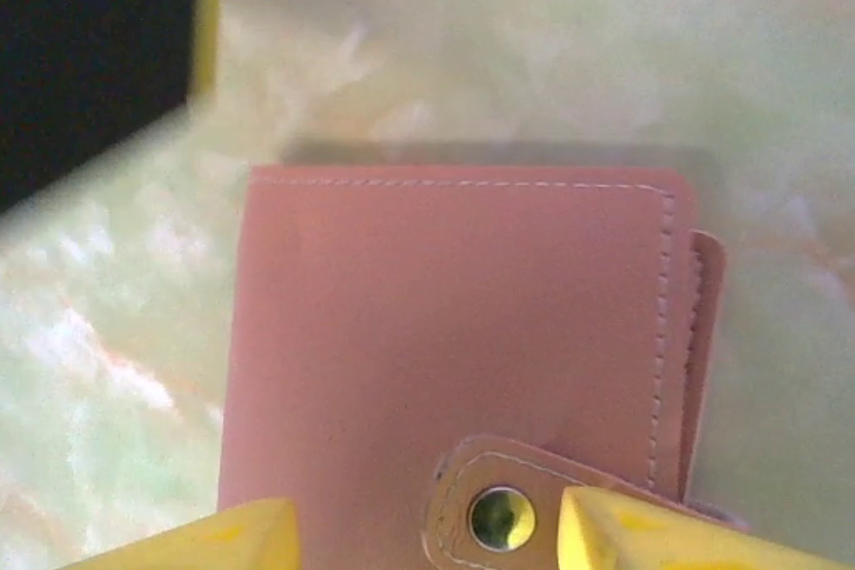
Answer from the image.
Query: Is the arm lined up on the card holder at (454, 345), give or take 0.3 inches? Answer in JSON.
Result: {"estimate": false}
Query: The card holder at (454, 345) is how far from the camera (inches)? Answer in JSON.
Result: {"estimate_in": 4.0}
